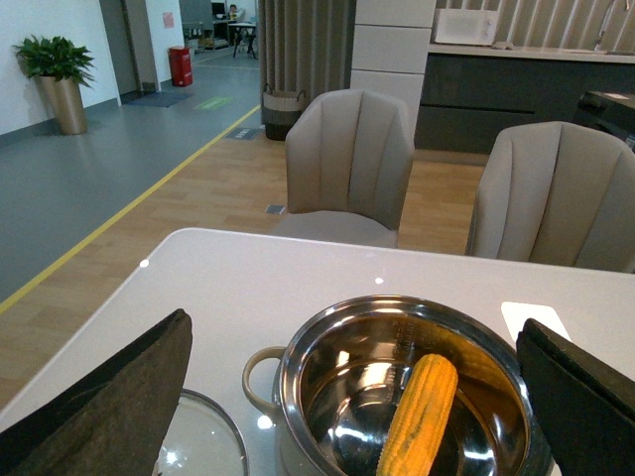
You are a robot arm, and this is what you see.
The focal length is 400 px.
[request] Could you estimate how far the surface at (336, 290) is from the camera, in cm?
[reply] Approx. 70.0 cm
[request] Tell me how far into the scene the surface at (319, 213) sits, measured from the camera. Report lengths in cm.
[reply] Approx. 158.7 cm
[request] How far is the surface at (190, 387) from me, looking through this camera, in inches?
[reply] Approx. 20.2 in
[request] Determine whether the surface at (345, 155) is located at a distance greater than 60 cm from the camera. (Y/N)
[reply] Y
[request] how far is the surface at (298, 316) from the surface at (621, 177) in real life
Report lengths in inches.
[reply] Approx. 39.4 in
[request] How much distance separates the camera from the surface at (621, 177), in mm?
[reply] Approx. 1062 mm
